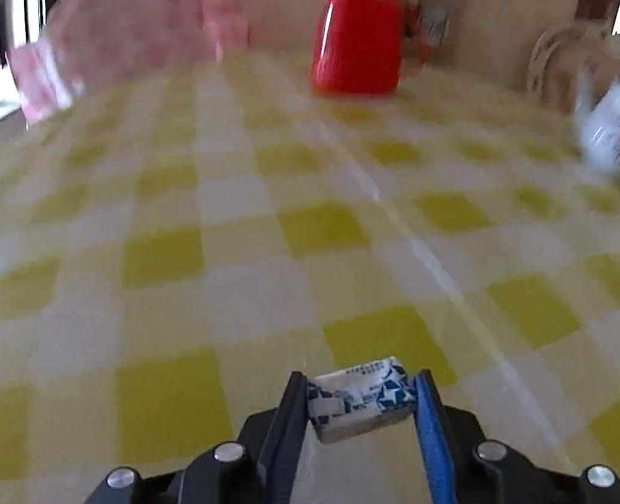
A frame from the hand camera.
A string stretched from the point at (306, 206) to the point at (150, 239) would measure 12.1 centimeters.
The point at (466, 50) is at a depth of 114.2 centimeters.
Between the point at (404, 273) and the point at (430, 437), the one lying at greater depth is the point at (404, 273).
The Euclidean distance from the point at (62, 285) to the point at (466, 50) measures 141.4 centimeters.
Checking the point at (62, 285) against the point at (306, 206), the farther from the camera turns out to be the point at (306, 206).
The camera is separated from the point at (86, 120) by 48.6 centimeters.
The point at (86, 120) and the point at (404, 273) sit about 54.4 centimeters from each other.
